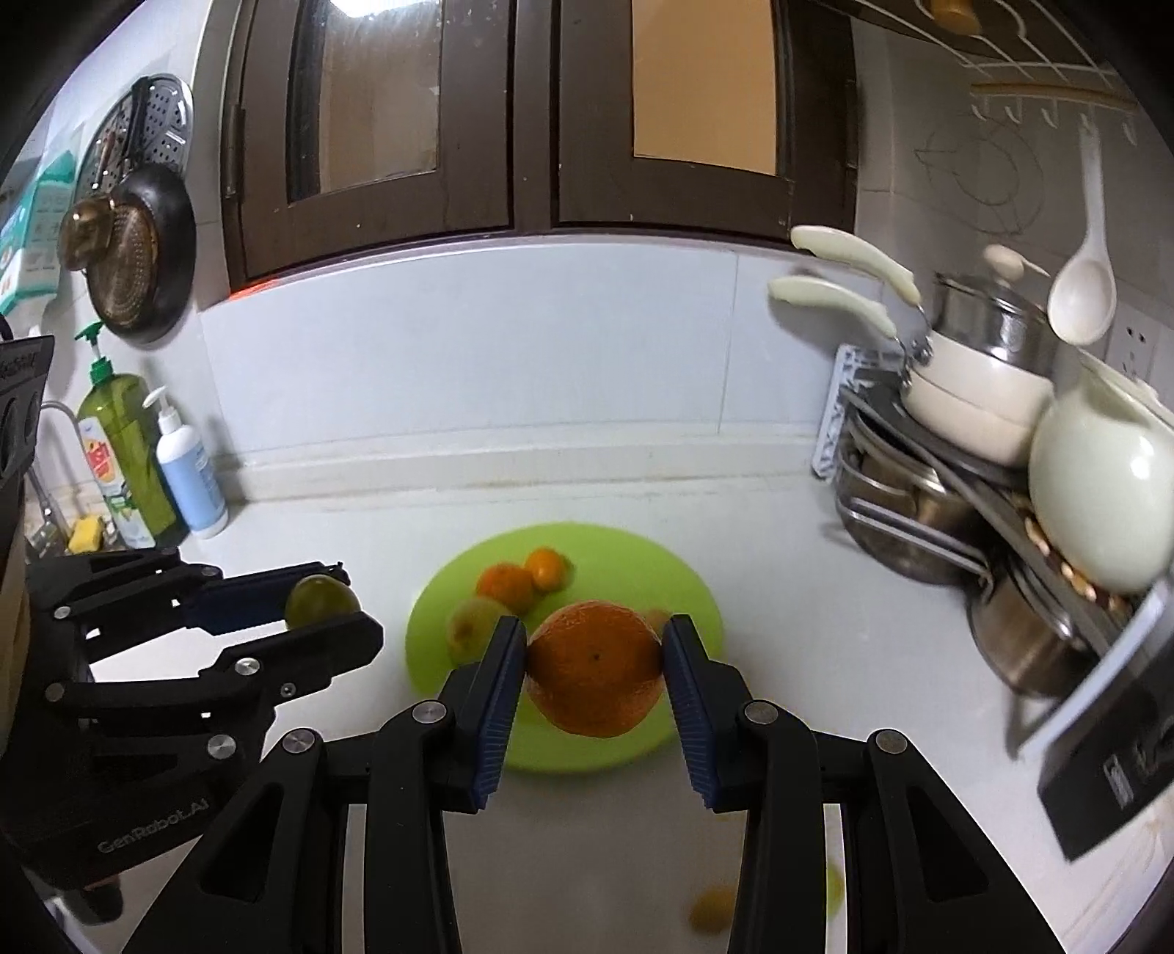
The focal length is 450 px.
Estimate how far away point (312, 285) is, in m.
0.345
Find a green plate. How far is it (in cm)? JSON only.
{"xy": [621, 568], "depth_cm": 36.1}
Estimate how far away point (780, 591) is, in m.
0.350
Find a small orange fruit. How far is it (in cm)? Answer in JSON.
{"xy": [507, 584], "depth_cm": 30.8}
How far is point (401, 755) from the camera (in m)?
0.064
